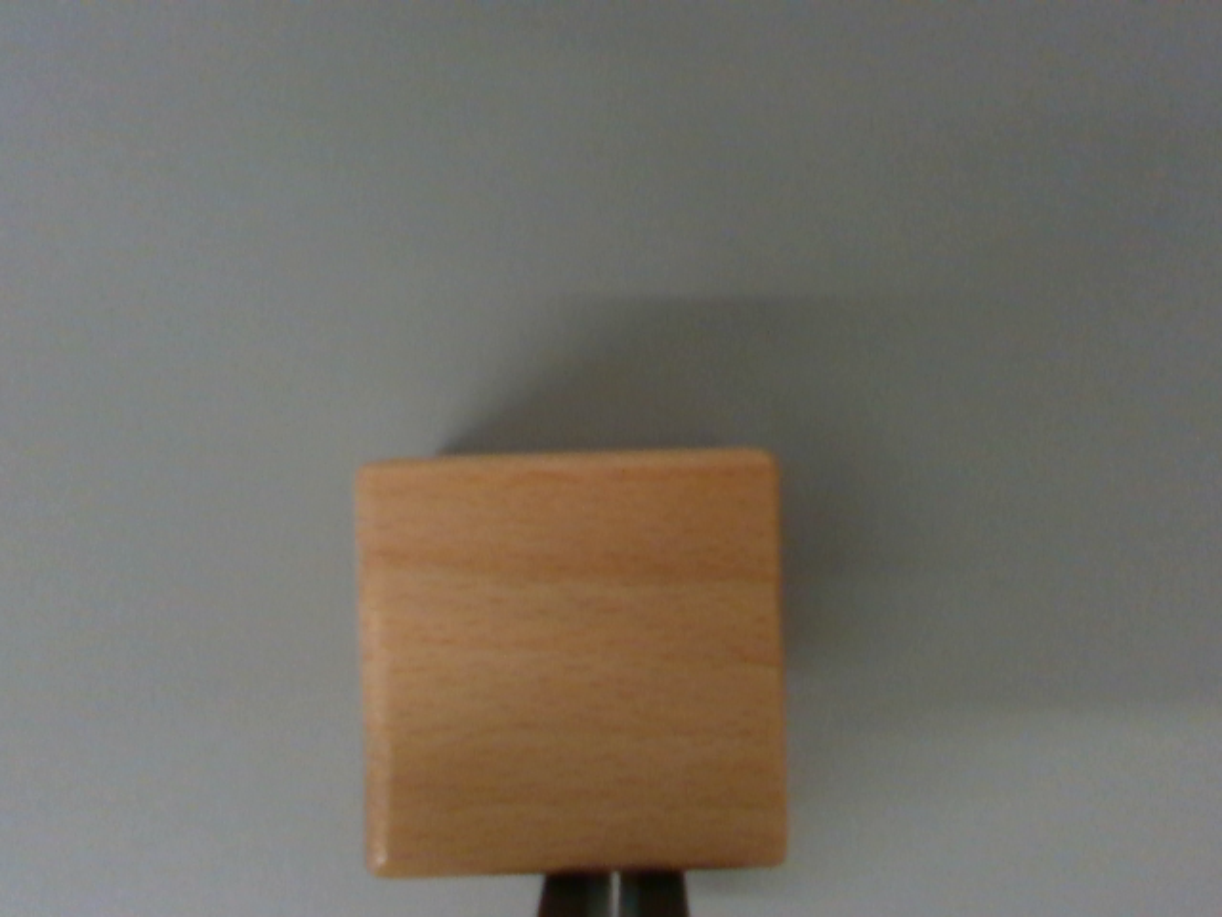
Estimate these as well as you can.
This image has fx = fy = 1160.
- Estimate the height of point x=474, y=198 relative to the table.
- 0.0 cm
